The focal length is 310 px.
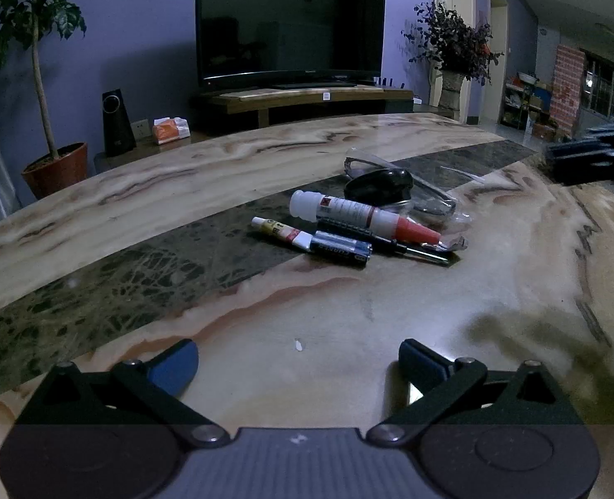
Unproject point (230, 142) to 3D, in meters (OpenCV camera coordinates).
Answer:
(-0.131, -0.185, 0.497)

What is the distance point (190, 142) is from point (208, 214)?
85.4 centimetres

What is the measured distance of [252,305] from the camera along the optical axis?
185 millimetres

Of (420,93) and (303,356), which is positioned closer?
(303,356)

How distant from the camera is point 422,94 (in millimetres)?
2318

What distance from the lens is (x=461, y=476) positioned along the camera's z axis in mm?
39

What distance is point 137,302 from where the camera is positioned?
184 millimetres

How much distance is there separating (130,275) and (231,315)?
0.096 m

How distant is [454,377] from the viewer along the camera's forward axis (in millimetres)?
81

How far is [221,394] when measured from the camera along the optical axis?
0.134 m

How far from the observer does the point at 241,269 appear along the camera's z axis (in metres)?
0.213

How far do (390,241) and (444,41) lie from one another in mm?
2423

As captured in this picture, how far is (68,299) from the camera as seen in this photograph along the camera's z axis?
18.2 cm

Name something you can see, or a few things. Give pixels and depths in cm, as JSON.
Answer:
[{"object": "thin screwdriver", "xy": [392, 244], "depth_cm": 23.0}, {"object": "blue battery", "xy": [341, 249], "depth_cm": 21.8}, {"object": "tiny white crumb", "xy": [299, 345], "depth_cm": 16.1}, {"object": "small glue tube", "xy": [280, 232], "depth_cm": 23.8}, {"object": "potted plant", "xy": [55, 170], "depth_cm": 66.9}, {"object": "black oval case", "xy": [380, 185], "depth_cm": 25.6}]

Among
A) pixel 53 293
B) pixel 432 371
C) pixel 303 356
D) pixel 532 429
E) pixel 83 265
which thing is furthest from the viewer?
pixel 83 265

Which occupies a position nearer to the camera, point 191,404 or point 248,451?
point 248,451

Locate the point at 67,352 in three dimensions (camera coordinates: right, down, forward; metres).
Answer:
(-0.152, 0.063, 0.143)

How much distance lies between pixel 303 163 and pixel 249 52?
3.230 feet
